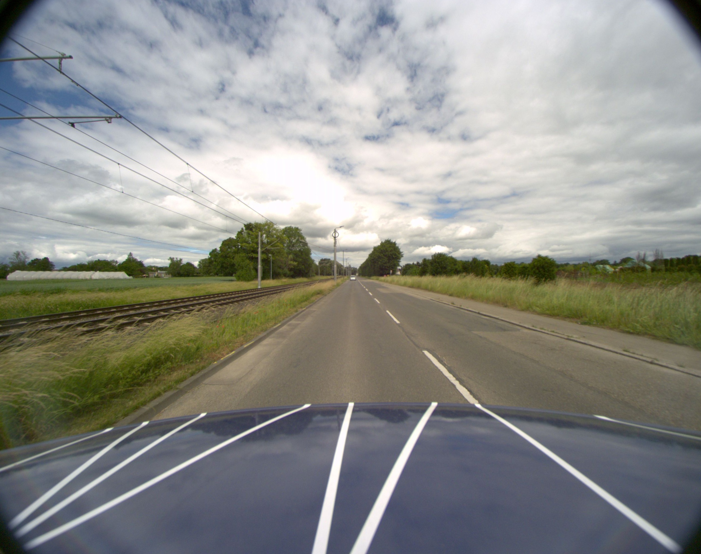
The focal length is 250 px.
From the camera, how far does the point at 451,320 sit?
927 cm

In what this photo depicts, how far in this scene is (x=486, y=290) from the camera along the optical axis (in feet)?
46.9

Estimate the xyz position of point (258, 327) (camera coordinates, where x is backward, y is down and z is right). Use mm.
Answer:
(-7783, 1512, -2955)

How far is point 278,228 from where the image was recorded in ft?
204

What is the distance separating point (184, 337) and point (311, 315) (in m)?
7.05

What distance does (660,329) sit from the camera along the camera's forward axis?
5.89 m

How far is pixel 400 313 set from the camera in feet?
36.7

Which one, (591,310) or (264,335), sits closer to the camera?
(264,335)

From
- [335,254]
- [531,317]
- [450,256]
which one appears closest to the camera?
[531,317]

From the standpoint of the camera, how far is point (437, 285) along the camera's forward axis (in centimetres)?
2381

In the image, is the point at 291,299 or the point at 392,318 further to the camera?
the point at 291,299

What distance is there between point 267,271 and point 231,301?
45484 millimetres

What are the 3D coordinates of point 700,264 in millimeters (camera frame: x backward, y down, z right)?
(-36138, -2203, 51223)

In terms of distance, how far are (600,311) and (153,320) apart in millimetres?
16089

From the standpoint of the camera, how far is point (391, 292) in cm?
2447

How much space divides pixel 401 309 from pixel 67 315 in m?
16.8

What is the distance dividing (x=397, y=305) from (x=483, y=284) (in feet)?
27.9

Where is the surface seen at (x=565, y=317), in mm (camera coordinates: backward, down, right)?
(-8372, 1287, 7259)

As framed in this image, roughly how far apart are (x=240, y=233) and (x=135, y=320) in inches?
2237

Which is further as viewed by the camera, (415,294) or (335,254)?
(335,254)

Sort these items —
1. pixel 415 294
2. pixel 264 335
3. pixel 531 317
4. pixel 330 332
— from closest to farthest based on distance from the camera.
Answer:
pixel 264 335 → pixel 330 332 → pixel 531 317 → pixel 415 294

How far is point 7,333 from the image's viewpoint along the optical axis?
24.6 feet

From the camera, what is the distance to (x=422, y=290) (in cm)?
2578
